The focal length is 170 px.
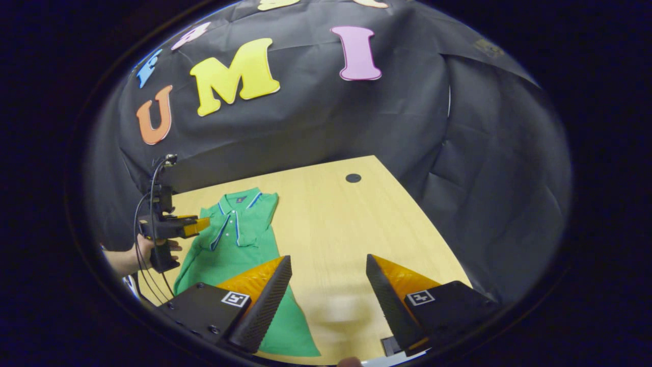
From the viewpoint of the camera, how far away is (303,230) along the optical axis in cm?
39.4

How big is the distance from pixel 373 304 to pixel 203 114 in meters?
0.829

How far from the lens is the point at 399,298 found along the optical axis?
68mm

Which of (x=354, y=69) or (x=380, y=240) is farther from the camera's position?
(x=354, y=69)

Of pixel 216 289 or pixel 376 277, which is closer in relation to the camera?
pixel 216 289

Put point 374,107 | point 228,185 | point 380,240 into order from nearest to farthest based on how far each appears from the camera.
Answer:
point 380,240 → point 374,107 → point 228,185

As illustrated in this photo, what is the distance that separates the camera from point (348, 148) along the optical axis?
64.9 centimetres

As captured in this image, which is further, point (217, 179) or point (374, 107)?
point (217, 179)

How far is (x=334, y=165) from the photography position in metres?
0.652

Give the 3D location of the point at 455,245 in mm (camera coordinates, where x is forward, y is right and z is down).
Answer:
(661, 717, 370)

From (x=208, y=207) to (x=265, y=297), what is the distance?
603mm

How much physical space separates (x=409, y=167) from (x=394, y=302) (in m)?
0.771

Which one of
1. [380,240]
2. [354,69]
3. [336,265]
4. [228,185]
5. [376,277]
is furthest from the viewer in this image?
[228,185]

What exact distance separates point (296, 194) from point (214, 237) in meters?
0.302

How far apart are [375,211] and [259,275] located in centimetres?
36.4

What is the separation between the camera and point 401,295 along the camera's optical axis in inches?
2.81

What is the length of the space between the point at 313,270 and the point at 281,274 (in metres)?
0.217

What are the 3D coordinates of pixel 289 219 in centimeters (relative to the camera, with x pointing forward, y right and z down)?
(43.3, -10.1, 9.8)

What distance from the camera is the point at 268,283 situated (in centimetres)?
9.2

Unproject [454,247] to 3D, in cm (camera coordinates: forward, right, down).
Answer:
(66.7, 71.7, 38.3)

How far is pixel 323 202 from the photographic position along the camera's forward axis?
47.6cm

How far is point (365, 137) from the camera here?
2.039 ft

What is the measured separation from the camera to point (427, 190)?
0.804 meters
